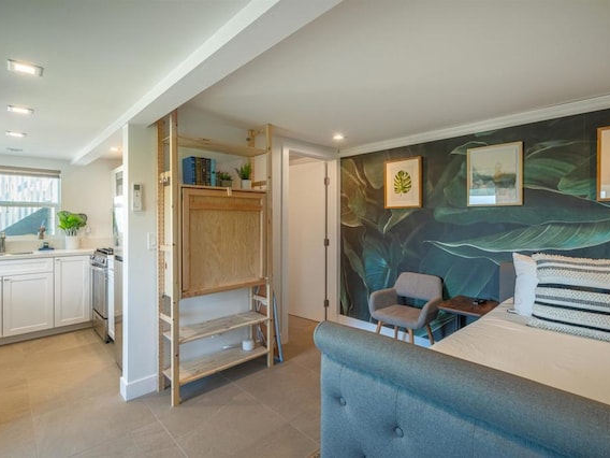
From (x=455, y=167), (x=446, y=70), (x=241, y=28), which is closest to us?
(x=241, y=28)

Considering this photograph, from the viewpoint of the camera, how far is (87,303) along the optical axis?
12.7 ft

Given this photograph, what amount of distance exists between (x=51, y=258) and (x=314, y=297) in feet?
10.7

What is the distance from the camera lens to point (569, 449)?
0.77 meters

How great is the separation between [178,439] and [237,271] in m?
1.25

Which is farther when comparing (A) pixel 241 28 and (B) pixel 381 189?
(B) pixel 381 189

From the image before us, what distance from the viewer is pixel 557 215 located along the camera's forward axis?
2.61m

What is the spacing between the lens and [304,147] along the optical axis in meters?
3.63

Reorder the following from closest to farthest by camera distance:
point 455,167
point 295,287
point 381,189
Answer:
1. point 455,167
2. point 381,189
3. point 295,287

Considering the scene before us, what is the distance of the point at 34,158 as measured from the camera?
4.01m

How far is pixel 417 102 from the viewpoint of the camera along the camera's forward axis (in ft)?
8.08

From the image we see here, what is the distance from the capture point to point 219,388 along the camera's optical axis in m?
2.56

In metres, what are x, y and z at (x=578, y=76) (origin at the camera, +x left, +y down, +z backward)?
(-1.76, -0.98, -2.06)

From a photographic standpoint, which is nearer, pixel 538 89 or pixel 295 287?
pixel 538 89

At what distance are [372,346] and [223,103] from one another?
2.11m

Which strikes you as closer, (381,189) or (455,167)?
(455,167)

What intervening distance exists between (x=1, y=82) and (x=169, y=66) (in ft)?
3.71

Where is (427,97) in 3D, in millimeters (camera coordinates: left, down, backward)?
(-915, -982, -2358)

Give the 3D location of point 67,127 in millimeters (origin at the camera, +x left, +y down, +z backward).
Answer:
(2191, -934, -2823)

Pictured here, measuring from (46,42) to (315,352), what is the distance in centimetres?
319

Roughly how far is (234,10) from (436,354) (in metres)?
1.54

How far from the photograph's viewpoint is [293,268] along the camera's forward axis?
4614 millimetres

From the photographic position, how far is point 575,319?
185 cm
